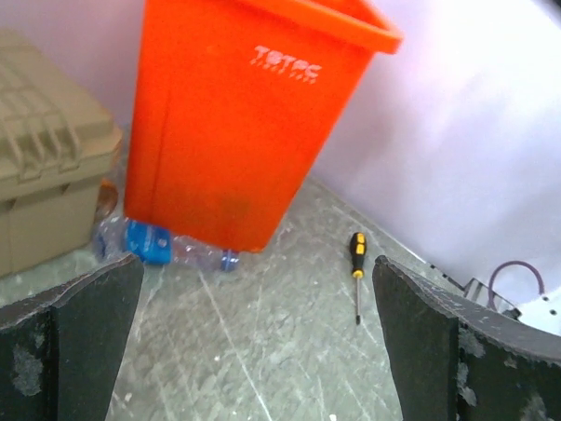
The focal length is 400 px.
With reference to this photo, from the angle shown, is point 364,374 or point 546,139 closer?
point 364,374

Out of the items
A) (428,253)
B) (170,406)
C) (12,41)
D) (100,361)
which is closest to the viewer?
(100,361)

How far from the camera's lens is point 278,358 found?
52.6 cm

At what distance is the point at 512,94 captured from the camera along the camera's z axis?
0.689m

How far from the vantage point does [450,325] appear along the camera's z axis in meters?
0.086

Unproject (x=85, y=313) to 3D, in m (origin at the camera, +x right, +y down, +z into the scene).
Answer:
(-0.051, 0.027, 0.102)

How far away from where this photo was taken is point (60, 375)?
0.299ft

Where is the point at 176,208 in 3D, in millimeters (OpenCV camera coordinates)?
(-151, -3, 578)

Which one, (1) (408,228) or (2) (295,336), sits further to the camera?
(1) (408,228)

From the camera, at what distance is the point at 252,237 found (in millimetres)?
630

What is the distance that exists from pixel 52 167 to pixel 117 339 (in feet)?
1.049

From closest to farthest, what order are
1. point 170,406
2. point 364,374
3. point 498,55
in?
point 170,406 < point 364,374 < point 498,55

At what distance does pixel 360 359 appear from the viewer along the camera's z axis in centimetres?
57.2

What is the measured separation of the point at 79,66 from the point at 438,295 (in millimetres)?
713

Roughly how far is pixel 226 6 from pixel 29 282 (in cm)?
39.3

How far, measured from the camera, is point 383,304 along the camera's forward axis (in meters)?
0.136

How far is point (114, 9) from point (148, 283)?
445mm

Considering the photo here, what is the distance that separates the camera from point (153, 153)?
51.8 cm

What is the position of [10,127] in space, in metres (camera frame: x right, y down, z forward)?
(-0.242, -0.074, 0.353)

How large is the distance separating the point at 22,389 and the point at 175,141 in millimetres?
453

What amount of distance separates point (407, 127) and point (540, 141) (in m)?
0.229

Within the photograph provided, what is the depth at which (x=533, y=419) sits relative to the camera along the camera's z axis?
6.1cm
